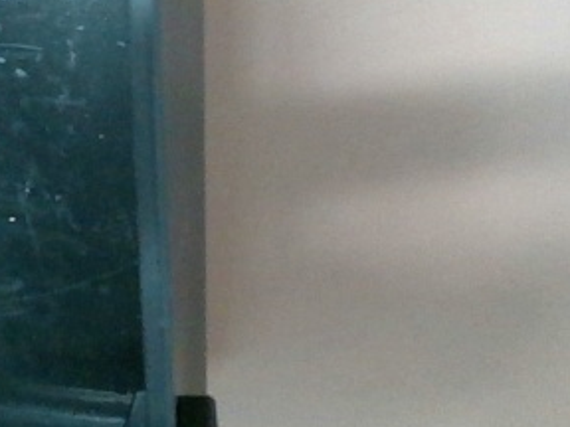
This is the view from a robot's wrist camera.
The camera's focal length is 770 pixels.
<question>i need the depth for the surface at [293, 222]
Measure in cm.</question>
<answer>25.5cm or so.</answer>
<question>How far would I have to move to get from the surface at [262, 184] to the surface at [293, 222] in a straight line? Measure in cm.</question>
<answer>1.6cm or so.</answer>
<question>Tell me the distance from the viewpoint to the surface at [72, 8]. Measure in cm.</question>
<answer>It's roughly 20.5cm from the lens.</answer>
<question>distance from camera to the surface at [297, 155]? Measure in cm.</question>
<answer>About 24.8cm from the camera.</answer>
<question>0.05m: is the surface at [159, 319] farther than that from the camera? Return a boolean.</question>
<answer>true</answer>
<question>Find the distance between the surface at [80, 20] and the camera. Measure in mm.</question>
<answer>Close to 206mm.</answer>
